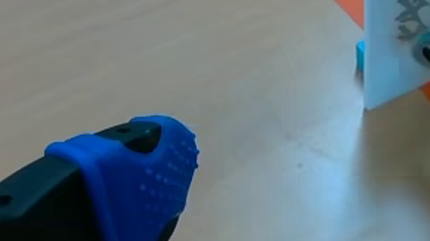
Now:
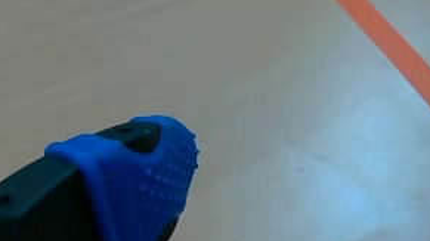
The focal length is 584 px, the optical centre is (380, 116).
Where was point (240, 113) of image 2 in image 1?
[236, 111]
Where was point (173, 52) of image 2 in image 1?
[167, 52]
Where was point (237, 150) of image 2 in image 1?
[235, 148]
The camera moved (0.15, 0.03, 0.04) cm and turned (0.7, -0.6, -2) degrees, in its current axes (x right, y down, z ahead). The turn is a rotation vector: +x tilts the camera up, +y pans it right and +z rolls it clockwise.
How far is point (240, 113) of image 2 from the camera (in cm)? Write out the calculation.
Same point in image 1: (236, 111)
Lens distortion: small
Without the rotation = (236, 111) rotated by (-0.7, 0.6, 2) degrees = (243, 113)
Parallax in x = 243 - 240 = 3 px, too small to triangulate
Depth: about 35.6 cm
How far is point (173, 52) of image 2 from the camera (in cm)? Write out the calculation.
Same point in image 1: (167, 52)
Lens distortion: small
Without the rotation = (167, 52) rotated by (-0.7, 0.6, 2) degrees = (176, 52)
Parallax in x = 176 - 173 = 3 px, too small to triangulate
Depth: about 38.0 cm
